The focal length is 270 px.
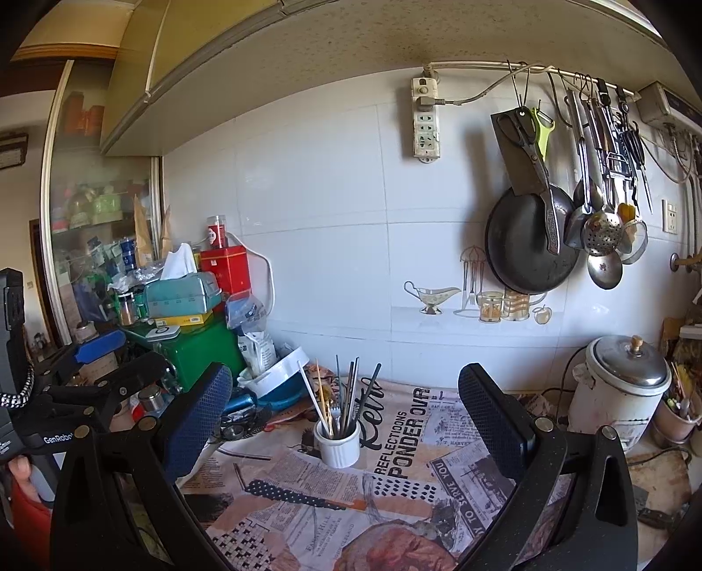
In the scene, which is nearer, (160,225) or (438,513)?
(438,513)

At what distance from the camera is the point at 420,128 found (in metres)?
0.476

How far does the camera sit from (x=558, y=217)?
0.373m

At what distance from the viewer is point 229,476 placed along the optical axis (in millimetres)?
437

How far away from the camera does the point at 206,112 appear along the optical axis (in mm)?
571

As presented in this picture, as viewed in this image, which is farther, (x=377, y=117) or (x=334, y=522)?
(x=377, y=117)

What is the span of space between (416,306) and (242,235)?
53.0 cm

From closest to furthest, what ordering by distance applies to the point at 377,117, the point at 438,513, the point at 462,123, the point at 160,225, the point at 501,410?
1. the point at 501,410
2. the point at 438,513
3. the point at 462,123
4. the point at 377,117
5. the point at 160,225

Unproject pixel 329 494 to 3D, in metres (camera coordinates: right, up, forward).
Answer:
(-0.026, -0.388, 0.408)

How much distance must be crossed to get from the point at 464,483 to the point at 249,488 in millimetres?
425

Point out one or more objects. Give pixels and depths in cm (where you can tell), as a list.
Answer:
- rice cooker [621, 387]
- green box [206, 352]: 60.2 cm

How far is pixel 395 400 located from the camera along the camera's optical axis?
68.1 centimetres

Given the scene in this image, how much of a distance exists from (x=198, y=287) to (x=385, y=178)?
1.730ft

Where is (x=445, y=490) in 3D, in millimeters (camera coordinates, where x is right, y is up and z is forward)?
(193, -379, 383)

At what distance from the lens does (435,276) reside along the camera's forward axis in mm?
586

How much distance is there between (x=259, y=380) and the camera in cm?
59.3

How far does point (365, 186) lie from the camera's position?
590mm

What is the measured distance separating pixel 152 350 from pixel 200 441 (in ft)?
2.190
